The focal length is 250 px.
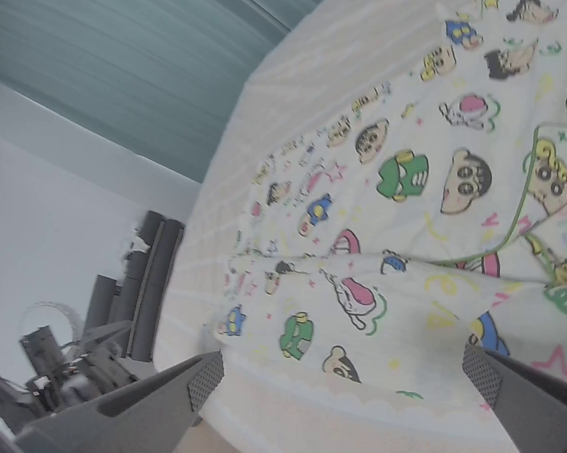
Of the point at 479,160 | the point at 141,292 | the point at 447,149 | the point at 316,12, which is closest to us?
the point at 479,160

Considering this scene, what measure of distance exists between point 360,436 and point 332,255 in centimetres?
15.5

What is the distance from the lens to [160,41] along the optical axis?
1298mm

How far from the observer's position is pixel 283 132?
0.500 m

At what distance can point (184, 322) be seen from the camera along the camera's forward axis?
1.856 feet

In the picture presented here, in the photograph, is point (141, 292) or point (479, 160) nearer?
point (479, 160)

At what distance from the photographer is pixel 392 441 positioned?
0.129 metres

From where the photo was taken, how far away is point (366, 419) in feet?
0.494

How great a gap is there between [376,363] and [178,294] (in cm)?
65.9

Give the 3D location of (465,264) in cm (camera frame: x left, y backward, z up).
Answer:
(-11.1, -13.0, -2.4)

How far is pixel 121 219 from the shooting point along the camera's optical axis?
6.777 feet

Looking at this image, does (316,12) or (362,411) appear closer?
(362,411)

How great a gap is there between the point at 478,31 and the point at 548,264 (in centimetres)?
24.9

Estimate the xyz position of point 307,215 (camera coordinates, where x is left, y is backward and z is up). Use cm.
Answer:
(-2.9, -30.7, 1.4)

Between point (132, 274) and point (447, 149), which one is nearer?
point (447, 149)

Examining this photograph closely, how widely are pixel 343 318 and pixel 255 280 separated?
15.0cm

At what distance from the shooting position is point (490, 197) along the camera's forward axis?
0.131 meters

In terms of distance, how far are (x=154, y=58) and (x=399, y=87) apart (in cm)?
175.1

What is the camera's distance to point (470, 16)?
0.603 feet

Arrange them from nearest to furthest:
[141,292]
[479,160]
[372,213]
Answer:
[479,160]
[372,213]
[141,292]

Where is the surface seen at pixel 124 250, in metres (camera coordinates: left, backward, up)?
(1.364, -2.056, -0.199)

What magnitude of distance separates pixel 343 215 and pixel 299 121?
0.935 feet

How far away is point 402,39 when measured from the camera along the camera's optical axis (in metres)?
0.298
